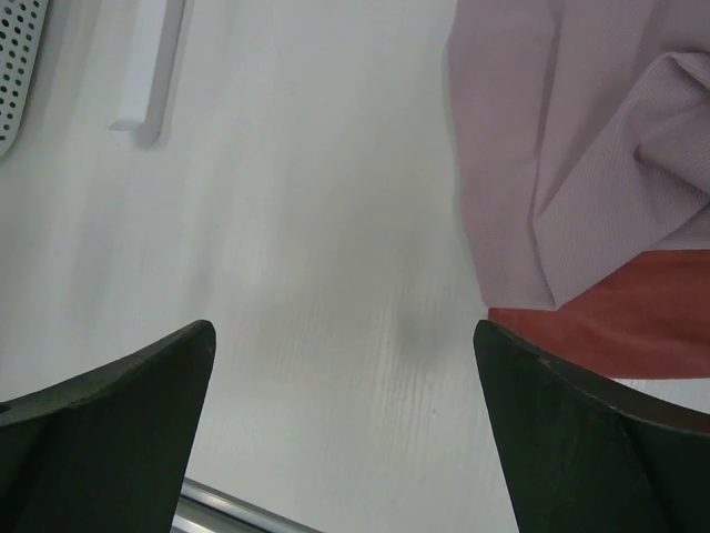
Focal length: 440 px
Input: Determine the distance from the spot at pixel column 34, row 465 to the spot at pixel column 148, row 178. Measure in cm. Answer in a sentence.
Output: In the real scene, the spot at pixel column 34, row 465 and the spot at pixel column 148, row 178 are separated by 35.7 centimeters, point to point.
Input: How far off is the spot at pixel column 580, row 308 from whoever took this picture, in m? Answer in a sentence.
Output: The depth of the spot at pixel column 580, row 308 is 0.254 meters.
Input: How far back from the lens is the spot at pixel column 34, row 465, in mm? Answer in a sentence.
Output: From the viewpoint of this photo, the spot at pixel column 34, row 465 is 65 millimeters away.
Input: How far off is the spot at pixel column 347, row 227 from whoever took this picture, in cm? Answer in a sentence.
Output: The spot at pixel column 347, row 227 sits 31.7 centimeters from the camera.
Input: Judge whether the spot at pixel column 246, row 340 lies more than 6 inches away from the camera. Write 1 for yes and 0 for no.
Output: 1
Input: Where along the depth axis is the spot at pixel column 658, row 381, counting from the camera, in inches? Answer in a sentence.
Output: The estimated depth of the spot at pixel column 658, row 381 from the camera is 9.9 inches.
